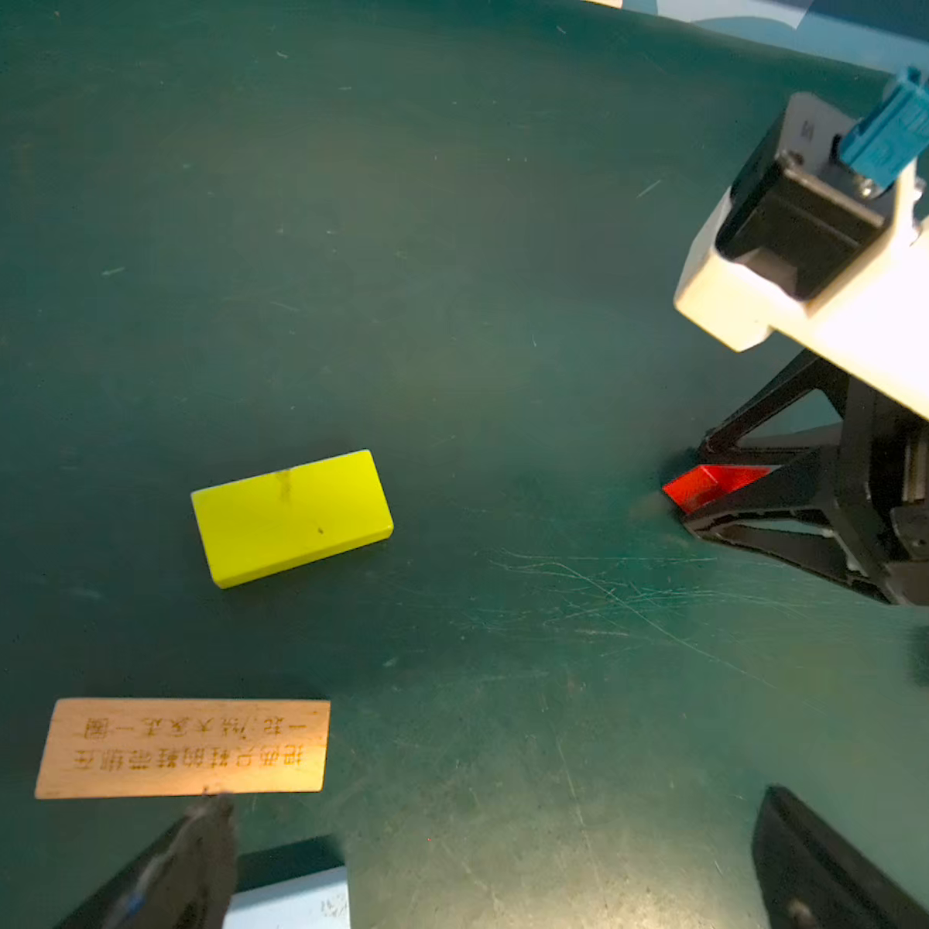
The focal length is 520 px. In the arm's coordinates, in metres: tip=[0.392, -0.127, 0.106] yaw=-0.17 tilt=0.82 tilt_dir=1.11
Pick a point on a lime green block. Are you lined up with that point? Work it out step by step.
Lime green block: at (275, 520)
Spot straight below the gripper: (423, 718)
Gap right in the image ≈ -0.053 m
Gap up in the image ≈ 0.060 m
Image right, in the arm's axes = (cos(yaw), sin(yaw)) = (cos(-0.17), sin(-0.17)) = (0.986, -0.169)
Image up, in the arm's axes = (-sin(yaw), cos(yaw)) = (0.169, 0.986)
Move = gap right × image right + gap up × image up = -0.053 × (0.986, -0.169) + 0.060 × (0.169, 0.986) = (-0.042, 0.068) m
Goal = tip + move = (0.392, -0.127) + (-0.042, 0.068) = (0.350, -0.059) m
Distance to move = √((-0.042)² + 0.068²) = 0.080 m
Lined up (within 0.02 m)? 0.080 ≥ 0.02, so no
